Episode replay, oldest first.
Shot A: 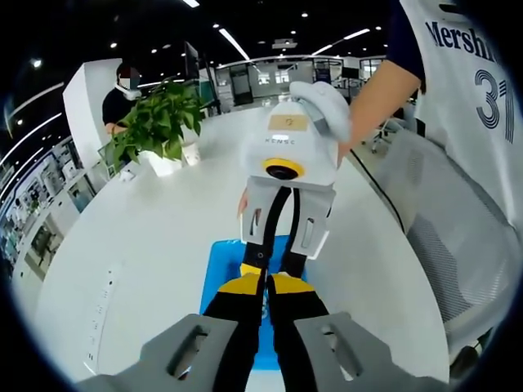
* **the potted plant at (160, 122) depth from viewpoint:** 38.7 centimeters
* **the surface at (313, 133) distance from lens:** 10.1 centimeters
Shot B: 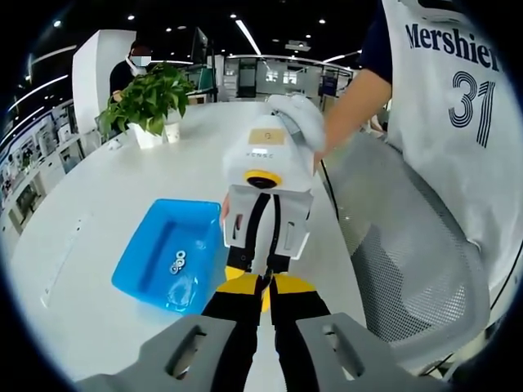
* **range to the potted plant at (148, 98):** 38.9 centimeters
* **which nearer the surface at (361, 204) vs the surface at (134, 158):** The surface at (361, 204)
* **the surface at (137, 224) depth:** 27.0 centimeters
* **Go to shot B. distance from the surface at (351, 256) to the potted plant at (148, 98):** 67.7 centimeters
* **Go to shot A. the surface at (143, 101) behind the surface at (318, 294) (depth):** 22.9 centimeters
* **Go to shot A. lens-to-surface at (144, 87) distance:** 355.9 centimeters
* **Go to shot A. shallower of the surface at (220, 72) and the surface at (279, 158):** The surface at (279, 158)
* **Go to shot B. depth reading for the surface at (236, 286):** 9.3 centimeters
